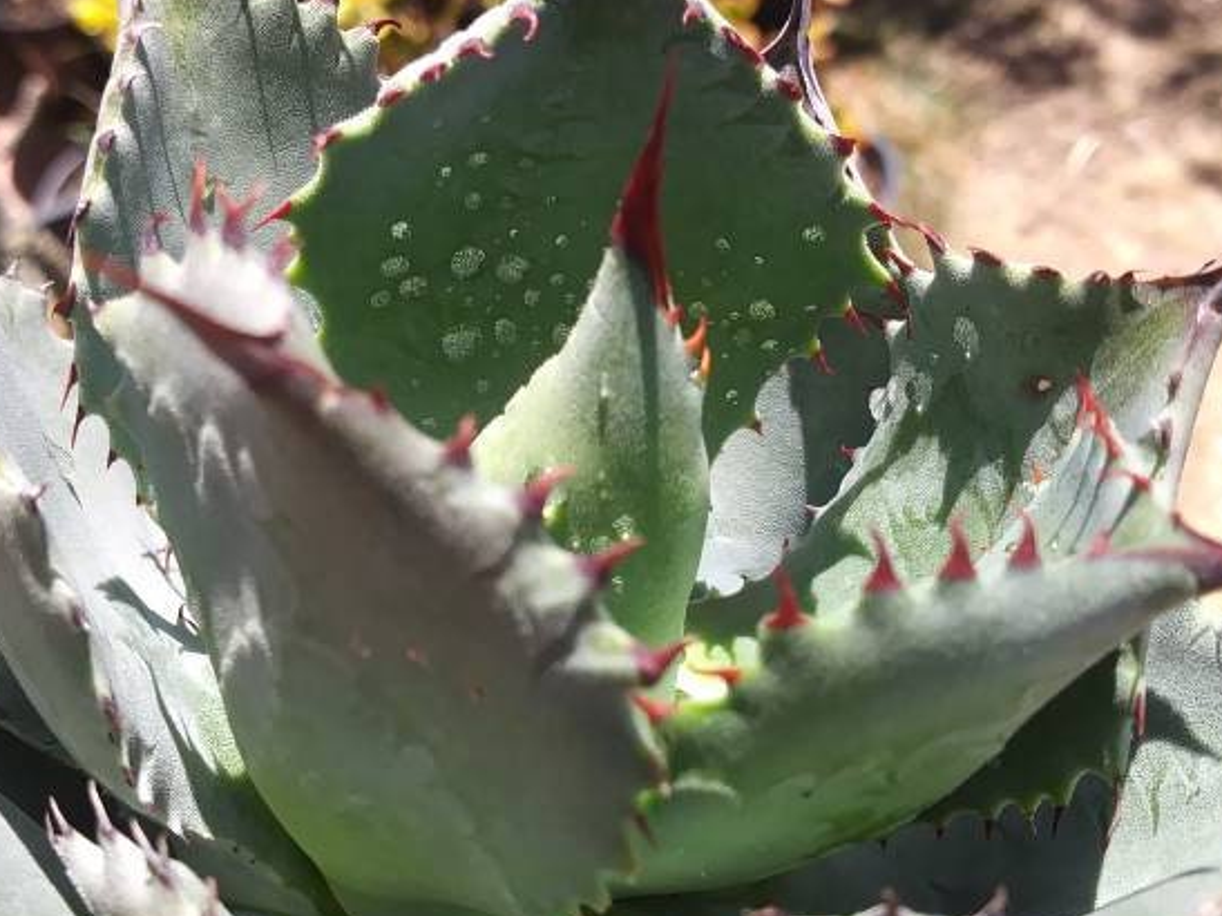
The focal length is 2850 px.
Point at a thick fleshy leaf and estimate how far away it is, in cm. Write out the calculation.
Position in the image: (383, 622)
Opposite edges: (155, 269), (568, 914)
Apparent span = sqrt((568 - 155)^2 + (914 - 269)^2) = 766 px
Physical span ≈ 9.3 cm
Depth = focal length * physical span / apparent span = 2850 * 9.3 / 766 = 34.6 cm
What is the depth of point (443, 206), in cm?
40.7
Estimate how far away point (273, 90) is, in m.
0.425
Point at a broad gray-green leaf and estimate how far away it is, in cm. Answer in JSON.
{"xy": [919, 680], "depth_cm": 33.9}
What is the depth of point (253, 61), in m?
0.422
